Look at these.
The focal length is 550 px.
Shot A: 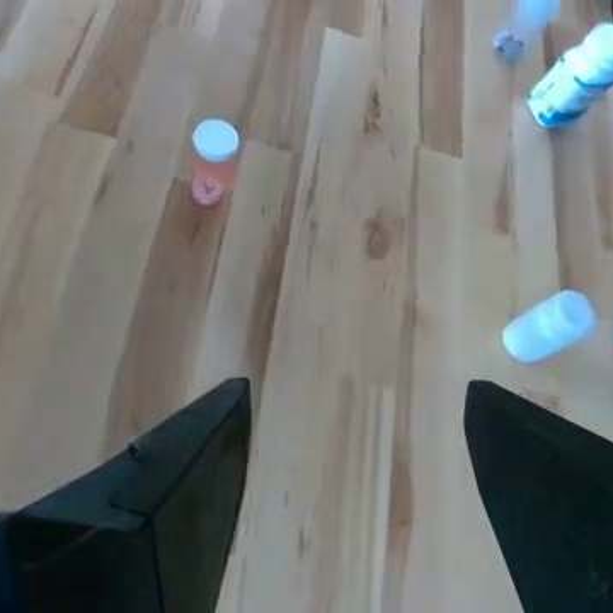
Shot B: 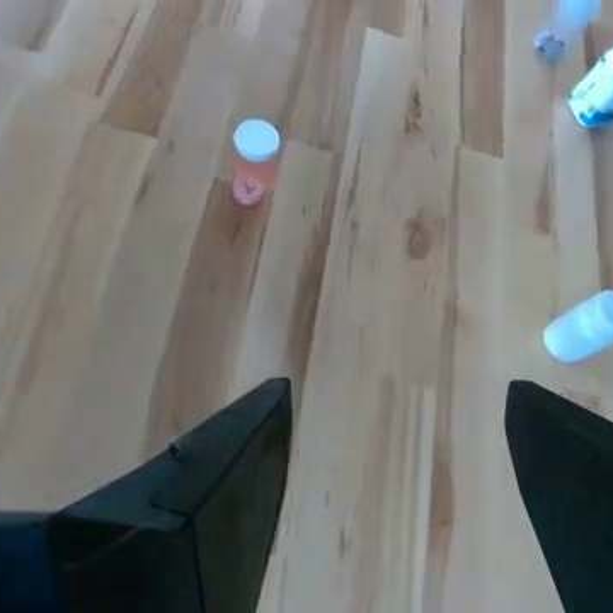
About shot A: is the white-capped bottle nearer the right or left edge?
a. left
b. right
b
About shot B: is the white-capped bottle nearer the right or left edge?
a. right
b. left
a
